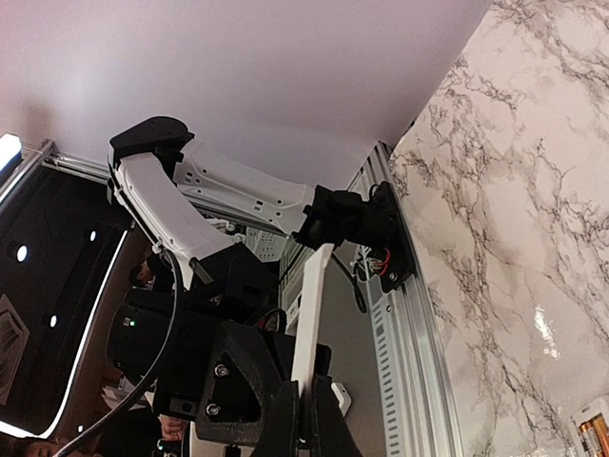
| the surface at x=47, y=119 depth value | 57.6 cm |
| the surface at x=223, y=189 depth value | 42.6 cm |
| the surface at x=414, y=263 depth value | 43.2 cm |
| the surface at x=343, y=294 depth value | 60.7 cm |
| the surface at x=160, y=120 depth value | 42.1 cm |
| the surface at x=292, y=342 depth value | 16.1 cm |
